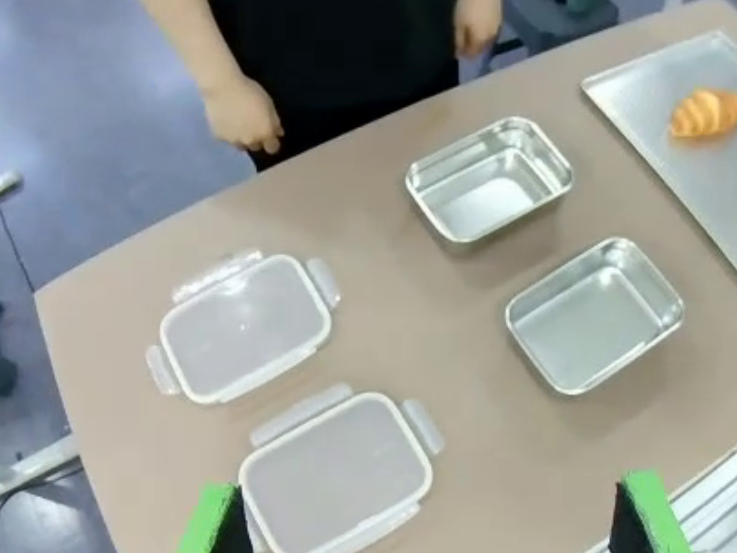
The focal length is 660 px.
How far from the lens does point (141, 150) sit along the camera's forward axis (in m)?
2.071

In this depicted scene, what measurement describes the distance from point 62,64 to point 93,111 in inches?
14.11

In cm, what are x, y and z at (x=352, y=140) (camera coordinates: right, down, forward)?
(-2.3, -18.0, 86.7)

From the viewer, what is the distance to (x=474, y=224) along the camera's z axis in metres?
0.799

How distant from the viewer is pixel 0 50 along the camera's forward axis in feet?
7.923

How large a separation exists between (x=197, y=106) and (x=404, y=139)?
146.9cm

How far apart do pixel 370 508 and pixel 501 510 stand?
135 millimetres

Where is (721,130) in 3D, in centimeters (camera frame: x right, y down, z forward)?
(48.7, -21.2, 81.6)

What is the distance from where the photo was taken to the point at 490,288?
29.79 inches

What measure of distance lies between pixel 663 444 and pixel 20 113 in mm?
2404

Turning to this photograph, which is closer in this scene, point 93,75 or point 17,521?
point 17,521

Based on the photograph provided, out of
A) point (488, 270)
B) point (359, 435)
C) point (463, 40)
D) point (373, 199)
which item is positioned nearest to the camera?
point (359, 435)

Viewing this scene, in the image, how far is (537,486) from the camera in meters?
0.648

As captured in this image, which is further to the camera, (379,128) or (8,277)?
(8,277)

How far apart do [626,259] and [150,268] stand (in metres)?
0.579

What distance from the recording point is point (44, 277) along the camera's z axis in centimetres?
189.0

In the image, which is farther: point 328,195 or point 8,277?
point 8,277

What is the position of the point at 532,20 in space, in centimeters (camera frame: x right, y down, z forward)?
(41.7, -67.7, 161.1)

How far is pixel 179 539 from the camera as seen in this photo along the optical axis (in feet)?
2.138

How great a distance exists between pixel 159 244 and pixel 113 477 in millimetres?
296

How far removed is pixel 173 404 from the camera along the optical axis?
0.720 m

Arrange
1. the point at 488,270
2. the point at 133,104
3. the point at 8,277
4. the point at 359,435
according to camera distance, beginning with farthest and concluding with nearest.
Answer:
the point at 133,104, the point at 8,277, the point at 488,270, the point at 359,435

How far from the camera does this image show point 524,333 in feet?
2.372
